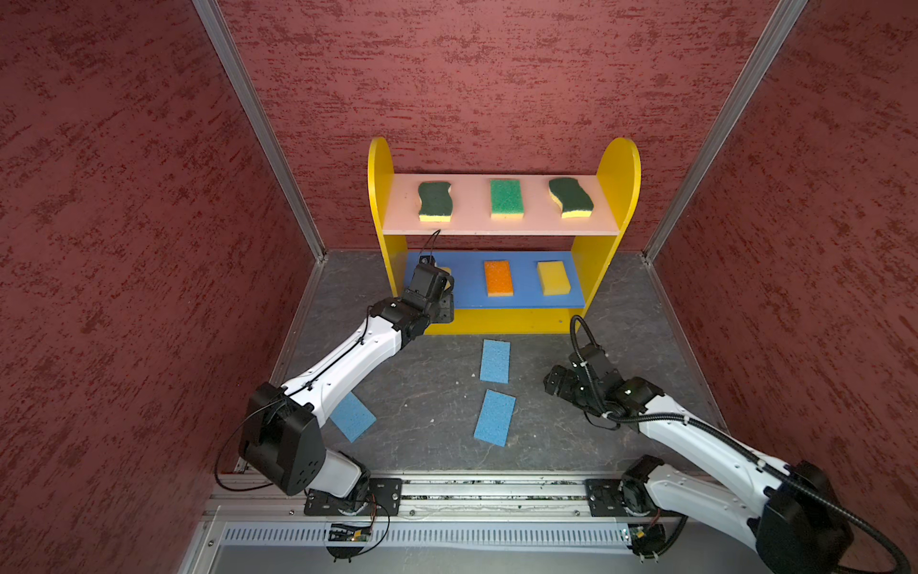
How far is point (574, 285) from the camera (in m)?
0.951
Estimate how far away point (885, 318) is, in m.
0.562
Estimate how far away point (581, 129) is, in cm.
91.7
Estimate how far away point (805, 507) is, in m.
0.403
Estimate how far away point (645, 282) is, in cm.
115.9
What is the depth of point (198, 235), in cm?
72.0
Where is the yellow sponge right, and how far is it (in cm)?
(555, 280), 94.1 cm
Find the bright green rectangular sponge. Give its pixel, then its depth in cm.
(507, 203), 73.2 cm
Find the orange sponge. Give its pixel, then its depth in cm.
(498, 275), 95.9 cm
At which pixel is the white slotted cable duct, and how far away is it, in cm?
(232, 534), 72.5 cm
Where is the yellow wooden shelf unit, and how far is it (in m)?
(379, 160), 0.652 m
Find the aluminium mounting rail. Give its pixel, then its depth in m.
(228, 497), 0.778 m
